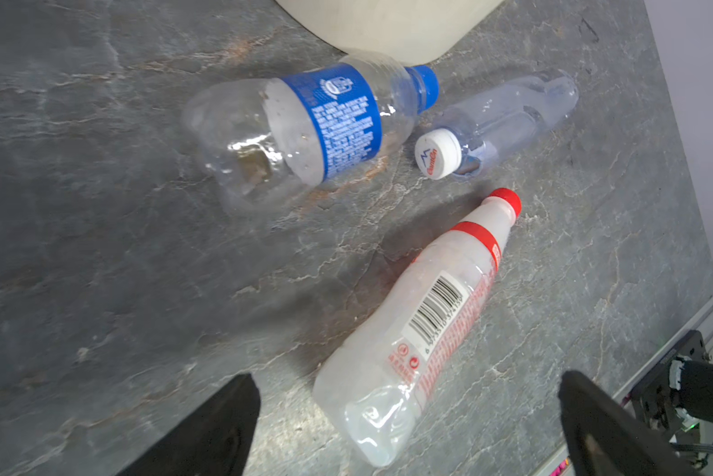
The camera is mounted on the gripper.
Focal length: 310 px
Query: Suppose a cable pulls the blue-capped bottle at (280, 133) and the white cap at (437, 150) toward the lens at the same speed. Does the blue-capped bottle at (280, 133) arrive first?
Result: yes
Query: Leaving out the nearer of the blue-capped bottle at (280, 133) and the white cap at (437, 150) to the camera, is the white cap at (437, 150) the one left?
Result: yes
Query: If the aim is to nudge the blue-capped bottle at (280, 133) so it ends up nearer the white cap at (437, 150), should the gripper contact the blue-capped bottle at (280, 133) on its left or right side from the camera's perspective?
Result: left
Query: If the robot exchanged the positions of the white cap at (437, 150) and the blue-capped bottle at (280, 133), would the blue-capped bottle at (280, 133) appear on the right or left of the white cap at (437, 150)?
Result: right
